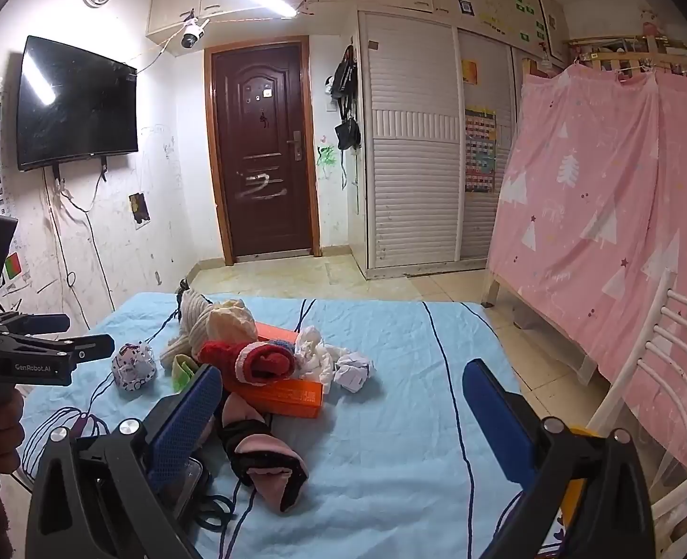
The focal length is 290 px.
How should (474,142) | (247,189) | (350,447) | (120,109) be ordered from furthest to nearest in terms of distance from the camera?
(247,189), (474,142), (120,109), (350,447)

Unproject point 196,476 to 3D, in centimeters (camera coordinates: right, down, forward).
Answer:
(-10.2, 13.8, 14.8)

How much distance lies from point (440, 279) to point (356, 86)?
154.6 cm

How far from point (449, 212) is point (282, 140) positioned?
1513 millimetres

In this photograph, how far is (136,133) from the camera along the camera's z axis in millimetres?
1217

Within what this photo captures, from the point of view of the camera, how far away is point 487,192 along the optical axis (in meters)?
2.11

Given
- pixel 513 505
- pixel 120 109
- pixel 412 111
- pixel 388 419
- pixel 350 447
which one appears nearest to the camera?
pixel 513 505

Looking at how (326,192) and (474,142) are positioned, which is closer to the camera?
(474,142)

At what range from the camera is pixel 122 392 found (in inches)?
9.11

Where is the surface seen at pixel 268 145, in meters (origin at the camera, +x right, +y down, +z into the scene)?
(-0.646, -1.155, 2.260)

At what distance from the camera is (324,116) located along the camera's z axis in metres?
2.17

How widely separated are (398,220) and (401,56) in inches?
48.26

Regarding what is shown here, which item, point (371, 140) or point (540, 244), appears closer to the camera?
point (540, 244)

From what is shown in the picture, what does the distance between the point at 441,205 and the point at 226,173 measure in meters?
1.81

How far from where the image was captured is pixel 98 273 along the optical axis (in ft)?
3.38

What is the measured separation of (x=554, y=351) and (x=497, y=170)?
5.011 feet

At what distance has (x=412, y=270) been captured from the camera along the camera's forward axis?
7.322 ft

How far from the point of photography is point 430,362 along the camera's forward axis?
0.945 ft

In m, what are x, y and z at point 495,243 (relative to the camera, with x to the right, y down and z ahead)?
(0.935, -0.221, 1.599)

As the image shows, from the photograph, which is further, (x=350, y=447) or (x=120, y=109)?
(x=120, y=109)

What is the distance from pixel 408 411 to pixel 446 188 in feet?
6.78

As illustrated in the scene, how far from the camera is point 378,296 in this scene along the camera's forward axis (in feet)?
6.50

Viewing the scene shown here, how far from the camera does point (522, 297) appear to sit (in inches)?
54.67
